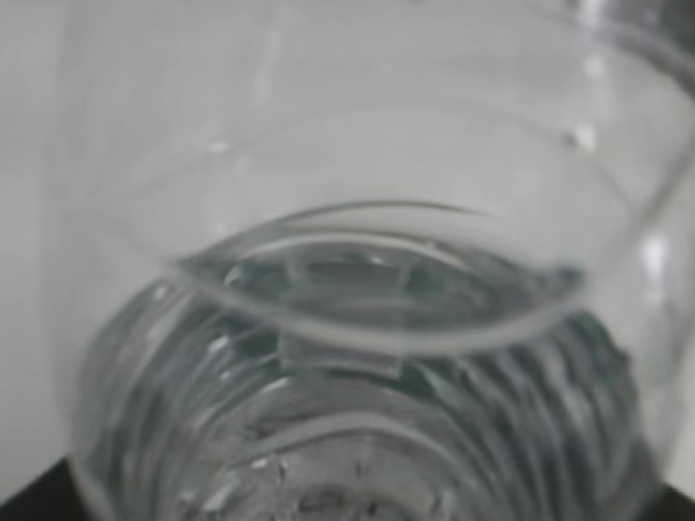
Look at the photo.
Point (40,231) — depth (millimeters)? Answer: It's 245 mm away.
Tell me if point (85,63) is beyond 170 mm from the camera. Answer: Yes
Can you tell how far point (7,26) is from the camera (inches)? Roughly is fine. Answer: Point (7,26) sits about 16 in away.
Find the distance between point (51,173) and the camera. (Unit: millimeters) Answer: Looks like 284 mm.
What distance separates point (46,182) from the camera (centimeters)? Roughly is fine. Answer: The camera is 27 cm from point (46,182).
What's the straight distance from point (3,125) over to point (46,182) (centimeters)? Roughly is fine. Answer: roughly 6 cm
